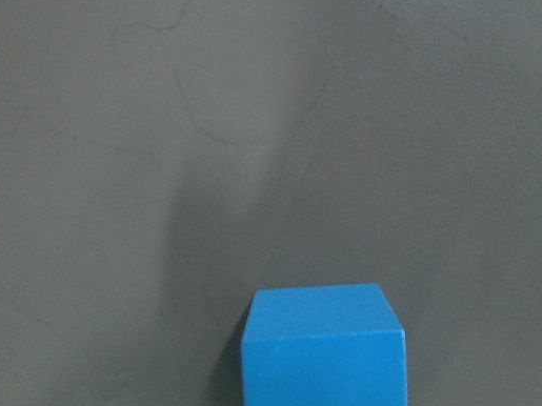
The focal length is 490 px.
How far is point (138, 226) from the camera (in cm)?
19.0
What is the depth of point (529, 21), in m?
0.188
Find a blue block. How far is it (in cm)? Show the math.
Position in the image: (323, 350)
Endpoints: (243, 362), (405, 357)
Span in pixels = √((405 - 243)² + (362 - 357)²) = 162 px
True span ≈ 4.8 cm
Depth = focal length × true span / span in pixels = 490 × 4.8 / 162 = 14.5 cm
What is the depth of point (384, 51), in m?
0.187
